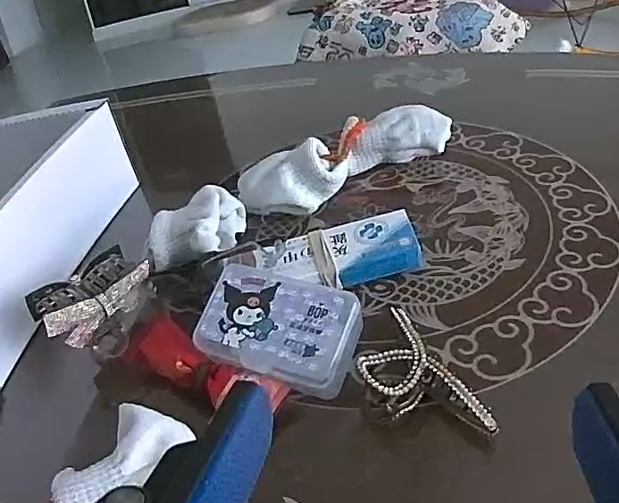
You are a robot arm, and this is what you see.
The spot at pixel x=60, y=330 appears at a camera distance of 35 centimeters.
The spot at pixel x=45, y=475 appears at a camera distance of 32 centimeters.
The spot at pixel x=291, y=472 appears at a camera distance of 29 centimeters.
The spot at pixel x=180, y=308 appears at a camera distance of 42 centimeters.
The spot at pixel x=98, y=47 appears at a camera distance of 348 centimeters.
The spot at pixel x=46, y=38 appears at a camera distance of 402 centimeters.
